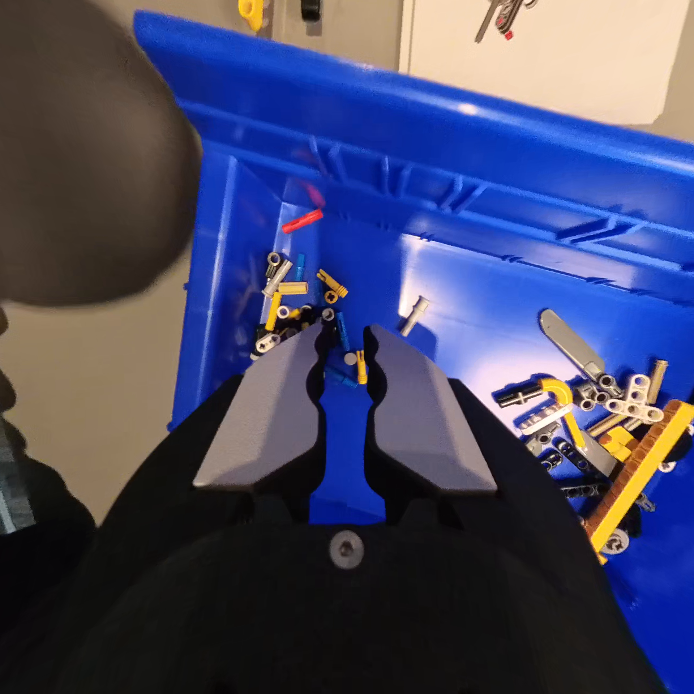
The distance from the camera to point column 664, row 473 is 176 millimeters.
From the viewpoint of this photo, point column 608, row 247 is 107 millimeters away.
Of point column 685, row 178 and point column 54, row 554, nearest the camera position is point column 685, row 178.
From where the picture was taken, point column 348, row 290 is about 172 millimeters away.
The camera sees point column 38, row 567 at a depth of 208 millimeters.
